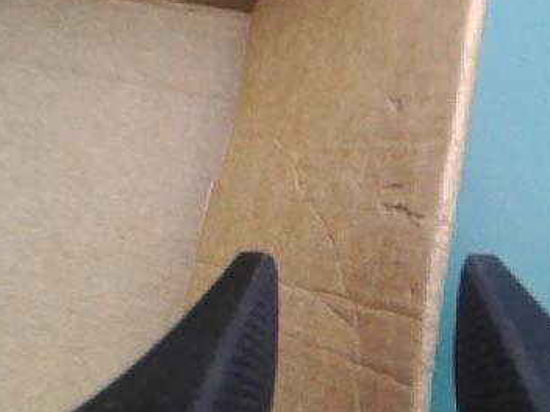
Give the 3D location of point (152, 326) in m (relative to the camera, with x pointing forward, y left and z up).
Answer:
(0.284, 0.042, -0.041)

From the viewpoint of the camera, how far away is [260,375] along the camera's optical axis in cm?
11.0

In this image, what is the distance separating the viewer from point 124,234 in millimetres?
288

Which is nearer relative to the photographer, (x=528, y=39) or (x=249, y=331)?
(x=249, y=331)

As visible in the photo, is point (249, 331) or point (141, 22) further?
point (141, 22)

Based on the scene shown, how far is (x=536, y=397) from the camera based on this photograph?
81mm

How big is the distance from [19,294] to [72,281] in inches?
0.74

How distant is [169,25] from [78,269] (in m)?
0.094

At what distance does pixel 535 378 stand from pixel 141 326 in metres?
0.215

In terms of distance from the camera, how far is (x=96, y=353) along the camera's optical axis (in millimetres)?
286

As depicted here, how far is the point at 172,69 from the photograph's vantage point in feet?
0.950

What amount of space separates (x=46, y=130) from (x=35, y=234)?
0.038m

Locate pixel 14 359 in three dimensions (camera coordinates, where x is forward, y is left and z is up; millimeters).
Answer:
(290, 89, -52)

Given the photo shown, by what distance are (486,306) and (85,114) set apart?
0.725ft

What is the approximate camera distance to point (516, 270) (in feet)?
0.903

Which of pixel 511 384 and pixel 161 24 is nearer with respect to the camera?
pixel 511 384

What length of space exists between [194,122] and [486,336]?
0.663 feet

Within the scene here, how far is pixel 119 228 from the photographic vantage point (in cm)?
28.8

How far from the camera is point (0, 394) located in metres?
0.290

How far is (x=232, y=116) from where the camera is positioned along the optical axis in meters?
0.286

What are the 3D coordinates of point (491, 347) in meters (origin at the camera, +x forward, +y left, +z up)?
(0.096, -0.027, -0.017)
